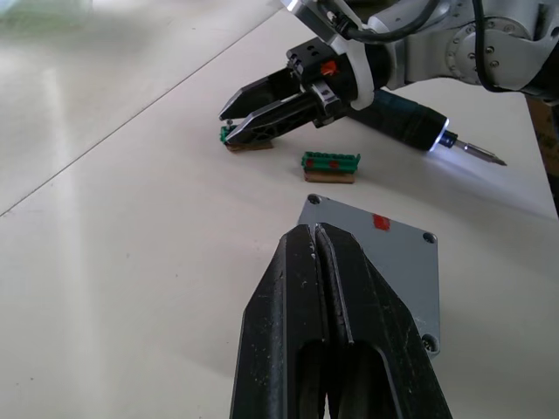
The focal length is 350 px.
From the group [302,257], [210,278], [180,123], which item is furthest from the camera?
[180,123]

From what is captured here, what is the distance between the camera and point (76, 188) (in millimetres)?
247

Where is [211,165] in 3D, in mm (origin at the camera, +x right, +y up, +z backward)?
(-57, 36, -283)

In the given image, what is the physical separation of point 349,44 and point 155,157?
17.6cm

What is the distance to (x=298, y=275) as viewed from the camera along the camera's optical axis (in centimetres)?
6.9

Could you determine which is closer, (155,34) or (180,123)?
(180,123)

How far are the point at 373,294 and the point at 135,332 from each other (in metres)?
0.163

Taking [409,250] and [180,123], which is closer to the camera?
[409,250]

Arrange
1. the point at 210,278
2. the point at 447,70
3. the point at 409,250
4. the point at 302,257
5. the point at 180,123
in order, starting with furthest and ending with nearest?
1. the point at 180,123
2. the point at 447,70
3. the point at 210,278
4. the point at 409,250
5. the point at 302,257

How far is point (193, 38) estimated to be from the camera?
0.434 meters

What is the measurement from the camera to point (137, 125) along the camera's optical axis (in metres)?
0.305

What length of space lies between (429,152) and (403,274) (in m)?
0.218

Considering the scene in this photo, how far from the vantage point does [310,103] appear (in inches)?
10.61

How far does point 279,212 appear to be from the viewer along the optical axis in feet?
0.857

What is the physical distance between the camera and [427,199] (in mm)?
299

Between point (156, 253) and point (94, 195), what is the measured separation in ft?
0.230

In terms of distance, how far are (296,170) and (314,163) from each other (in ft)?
0.061

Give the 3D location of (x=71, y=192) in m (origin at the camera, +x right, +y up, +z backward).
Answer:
(-0.150, 0.011, -0.243)

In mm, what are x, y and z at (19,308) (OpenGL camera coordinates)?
(-142, -55, -184)

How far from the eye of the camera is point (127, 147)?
0.932 ft

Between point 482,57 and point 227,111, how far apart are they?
20.3cm

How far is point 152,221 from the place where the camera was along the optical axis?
0.780ft

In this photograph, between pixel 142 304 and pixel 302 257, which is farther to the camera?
pixel 142 304
